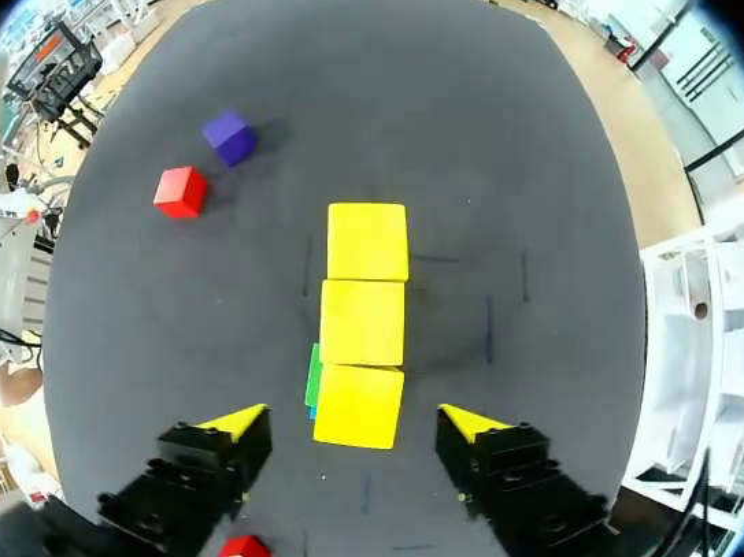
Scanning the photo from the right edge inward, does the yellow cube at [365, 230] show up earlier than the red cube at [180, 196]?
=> yes
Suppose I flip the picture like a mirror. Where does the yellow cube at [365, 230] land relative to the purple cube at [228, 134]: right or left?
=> left
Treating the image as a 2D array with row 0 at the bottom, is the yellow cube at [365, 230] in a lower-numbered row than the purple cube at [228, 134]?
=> yes
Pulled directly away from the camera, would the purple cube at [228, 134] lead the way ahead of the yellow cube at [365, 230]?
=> yes
